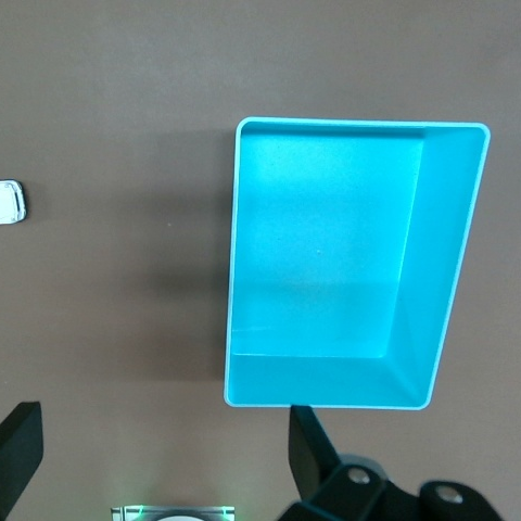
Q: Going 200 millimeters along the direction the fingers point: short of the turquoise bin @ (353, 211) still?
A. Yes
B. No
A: A. Yes
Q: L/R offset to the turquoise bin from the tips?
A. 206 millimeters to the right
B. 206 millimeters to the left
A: A. 206 millimeters to the right
